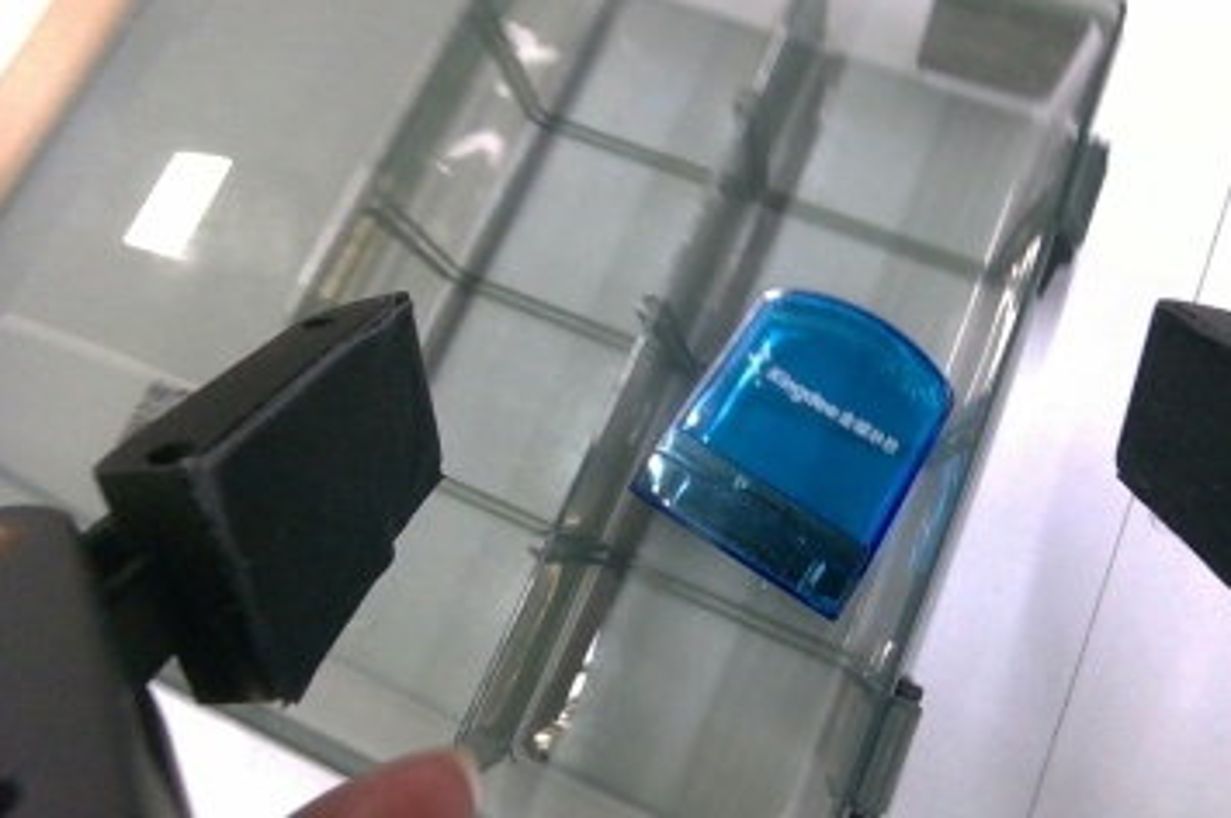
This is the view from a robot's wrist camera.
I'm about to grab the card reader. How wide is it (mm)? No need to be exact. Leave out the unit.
48
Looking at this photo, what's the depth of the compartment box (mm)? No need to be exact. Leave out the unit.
196
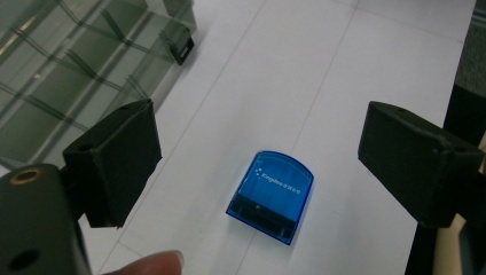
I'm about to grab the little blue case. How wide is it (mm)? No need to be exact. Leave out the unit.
49
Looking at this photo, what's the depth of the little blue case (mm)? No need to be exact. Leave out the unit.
182
